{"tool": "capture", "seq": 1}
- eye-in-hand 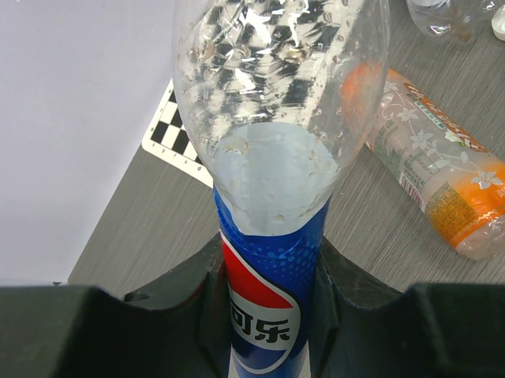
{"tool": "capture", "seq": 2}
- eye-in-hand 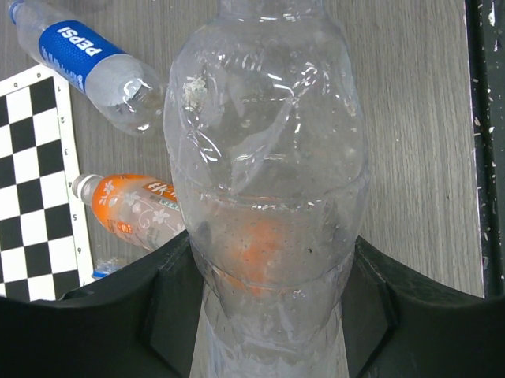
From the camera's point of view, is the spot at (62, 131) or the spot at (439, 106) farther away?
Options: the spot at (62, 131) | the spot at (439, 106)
the spot at (62, 131)
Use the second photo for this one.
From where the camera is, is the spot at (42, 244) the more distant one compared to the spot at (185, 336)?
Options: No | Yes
Yes
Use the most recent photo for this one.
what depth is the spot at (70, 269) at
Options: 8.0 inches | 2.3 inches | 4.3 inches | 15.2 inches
15.2 inches
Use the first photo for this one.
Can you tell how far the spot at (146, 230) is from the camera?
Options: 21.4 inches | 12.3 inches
21.4 inches
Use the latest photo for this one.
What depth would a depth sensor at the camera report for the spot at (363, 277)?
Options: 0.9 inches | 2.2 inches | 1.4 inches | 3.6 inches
3.6 inches
